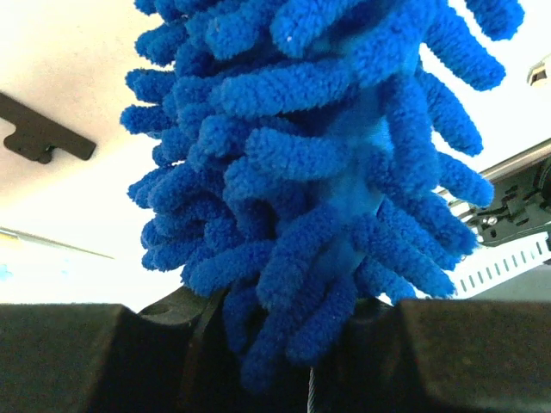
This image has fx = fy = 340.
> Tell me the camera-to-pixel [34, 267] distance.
34.3 centimeters
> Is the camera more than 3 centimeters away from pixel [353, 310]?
Yes
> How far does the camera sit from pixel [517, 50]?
34.8 centimeters
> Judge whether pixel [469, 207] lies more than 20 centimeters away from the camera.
Yes
